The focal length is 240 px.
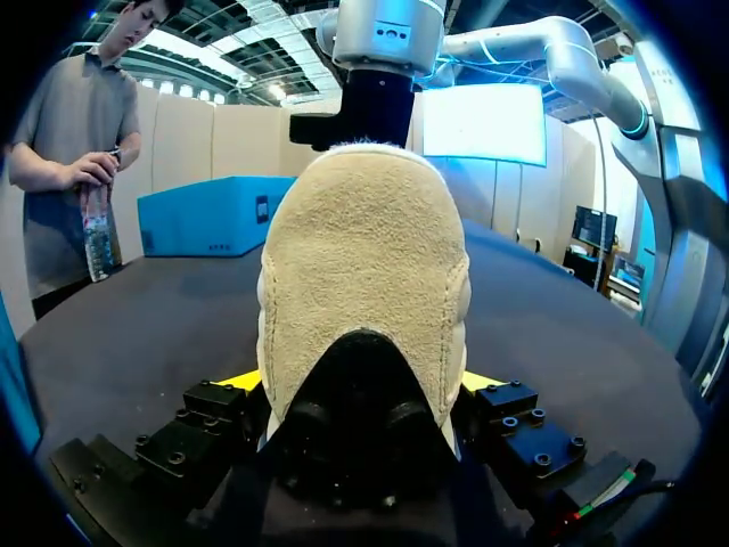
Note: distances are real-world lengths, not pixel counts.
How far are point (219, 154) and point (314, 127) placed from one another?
8.374 feet

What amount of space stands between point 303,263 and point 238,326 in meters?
0.158

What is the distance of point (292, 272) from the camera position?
0.233 ft

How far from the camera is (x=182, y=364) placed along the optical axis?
13.6 centimetres

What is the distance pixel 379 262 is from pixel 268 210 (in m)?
0.480

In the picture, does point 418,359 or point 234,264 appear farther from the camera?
point 234,264

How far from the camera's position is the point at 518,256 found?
1.442ft

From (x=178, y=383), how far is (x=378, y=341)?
0.495ft

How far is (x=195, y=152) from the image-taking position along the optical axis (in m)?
1.683

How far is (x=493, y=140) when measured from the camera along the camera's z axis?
1.367 metres

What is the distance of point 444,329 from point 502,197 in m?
2.328

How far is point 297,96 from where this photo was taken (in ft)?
12.443

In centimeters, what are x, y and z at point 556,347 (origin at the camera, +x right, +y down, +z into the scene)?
(17.9, 6.2, 16.3)

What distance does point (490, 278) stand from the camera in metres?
0.317

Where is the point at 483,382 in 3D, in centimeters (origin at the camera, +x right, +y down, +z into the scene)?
(5.3, 4.5, 9.0)

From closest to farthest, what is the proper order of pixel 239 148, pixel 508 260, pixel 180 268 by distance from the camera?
pixel 180 268, pixel 508 260, pixel 239 148

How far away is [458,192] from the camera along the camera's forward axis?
78.55 inches

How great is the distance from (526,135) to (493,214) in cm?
88.4

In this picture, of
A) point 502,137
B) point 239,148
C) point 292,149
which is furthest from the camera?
point 292,149

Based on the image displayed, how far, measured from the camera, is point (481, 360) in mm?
158

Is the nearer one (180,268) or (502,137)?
(180,268)

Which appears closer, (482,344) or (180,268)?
(482,344)

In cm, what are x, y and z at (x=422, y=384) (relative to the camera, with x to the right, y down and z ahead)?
(1.8, 3.2, 6.7)
